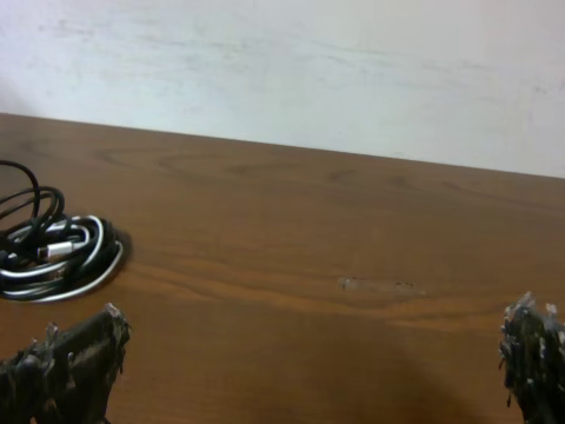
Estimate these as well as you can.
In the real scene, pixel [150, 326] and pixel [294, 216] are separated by 20.3 cm, point to point.
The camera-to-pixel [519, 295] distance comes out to 35.1 cm.
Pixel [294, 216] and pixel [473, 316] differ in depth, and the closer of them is pixel [473, 316].
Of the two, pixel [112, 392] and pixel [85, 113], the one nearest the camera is pixel [112, 392].
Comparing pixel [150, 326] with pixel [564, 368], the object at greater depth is pixel [150, 326].
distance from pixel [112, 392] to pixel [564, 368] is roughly 26.7 cm
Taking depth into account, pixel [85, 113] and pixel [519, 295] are 66.8 cm apart.
